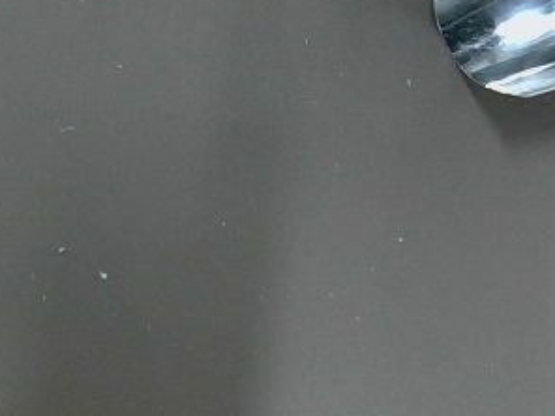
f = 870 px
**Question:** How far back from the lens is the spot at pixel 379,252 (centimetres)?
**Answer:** roughly 34.5 centimeters

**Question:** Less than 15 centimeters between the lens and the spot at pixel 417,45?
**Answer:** nope

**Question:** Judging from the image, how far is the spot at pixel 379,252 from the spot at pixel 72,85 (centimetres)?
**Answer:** roughly 14.0 centimeters

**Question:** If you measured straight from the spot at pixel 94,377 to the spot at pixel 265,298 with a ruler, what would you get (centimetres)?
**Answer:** roughly 7.5 centimeters

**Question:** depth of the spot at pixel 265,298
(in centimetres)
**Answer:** roughly 34.8 centimeters

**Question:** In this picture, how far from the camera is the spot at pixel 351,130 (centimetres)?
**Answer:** roughly 34.7 centimeters

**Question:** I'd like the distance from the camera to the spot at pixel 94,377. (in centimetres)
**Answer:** roughly 35.4 centimeters

